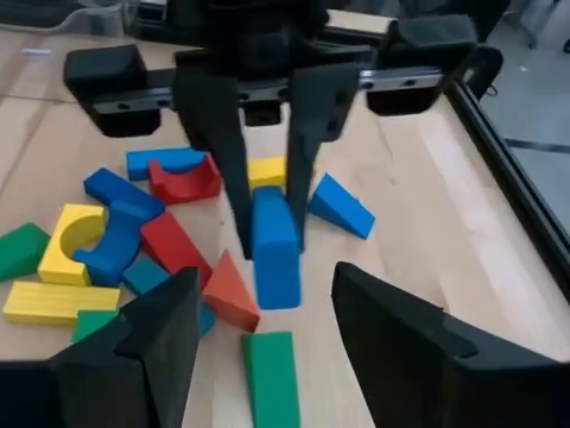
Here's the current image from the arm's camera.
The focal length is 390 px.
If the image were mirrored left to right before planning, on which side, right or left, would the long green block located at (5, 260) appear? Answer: Right
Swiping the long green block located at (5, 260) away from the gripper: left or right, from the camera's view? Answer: Left
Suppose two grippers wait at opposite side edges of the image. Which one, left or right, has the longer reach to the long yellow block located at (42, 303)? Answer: Right
